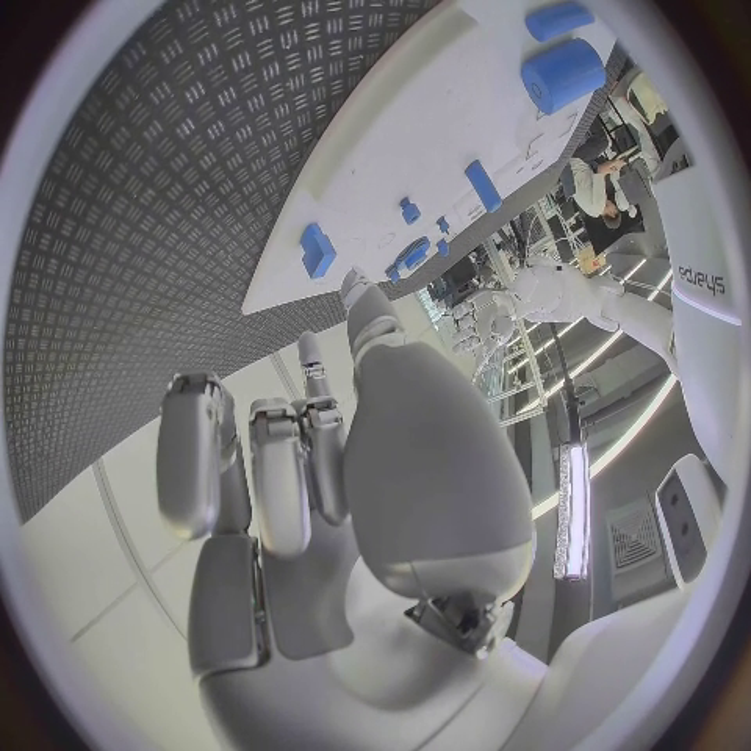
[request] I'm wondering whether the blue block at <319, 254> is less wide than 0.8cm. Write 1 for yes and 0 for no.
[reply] 0
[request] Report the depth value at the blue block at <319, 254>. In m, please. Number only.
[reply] 0.126
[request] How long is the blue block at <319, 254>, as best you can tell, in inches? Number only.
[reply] 1.1
